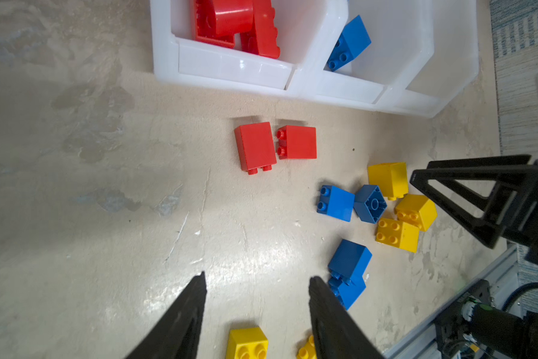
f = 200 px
If the gripper moved sideways into the blue brick located at [371, 205], which side of the gripper, left or right, would lead into the contact, as the camera sees it?
right
Is the blue brick located at [371, 205] in the direction the gripper goes when it moves left in the camera image?
no
